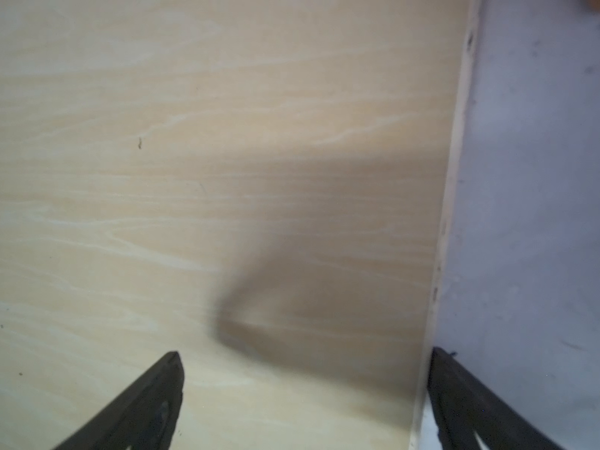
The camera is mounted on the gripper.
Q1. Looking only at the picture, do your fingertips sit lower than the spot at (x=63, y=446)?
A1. No.

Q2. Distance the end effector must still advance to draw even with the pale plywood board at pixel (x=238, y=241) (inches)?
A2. Around 1.1in to go.

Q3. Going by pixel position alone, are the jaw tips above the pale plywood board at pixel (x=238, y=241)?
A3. No.

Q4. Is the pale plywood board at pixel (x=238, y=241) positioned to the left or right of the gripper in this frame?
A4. Should be left.

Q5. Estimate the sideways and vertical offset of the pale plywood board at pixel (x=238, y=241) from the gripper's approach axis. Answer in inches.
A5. Move the gripper 1.1in to the left and 1.3in up.

